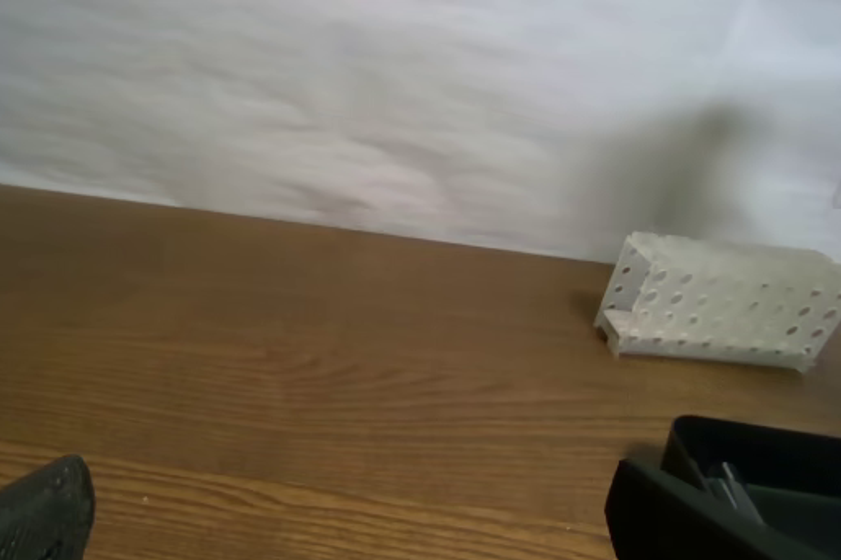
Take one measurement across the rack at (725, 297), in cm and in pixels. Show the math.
Real size: about 10.2 cm
Opposite edges: (724, 361), (736, 245)
Size in pixels = sqrt((736 - 724)^2 + (361 - 245)^2) = 117 px
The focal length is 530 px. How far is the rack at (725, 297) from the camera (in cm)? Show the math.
Depth = focal length * real size / size in pixels = 530 * 10.2 / 117 = 46.2 cm
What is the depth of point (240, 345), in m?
0.424
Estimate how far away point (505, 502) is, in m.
0.312
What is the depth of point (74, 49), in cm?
57.9
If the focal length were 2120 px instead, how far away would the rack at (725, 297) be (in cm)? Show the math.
Depth = focal length * real size / size in pixels = 2120 * 10.2 / 117 = 184.8 cm
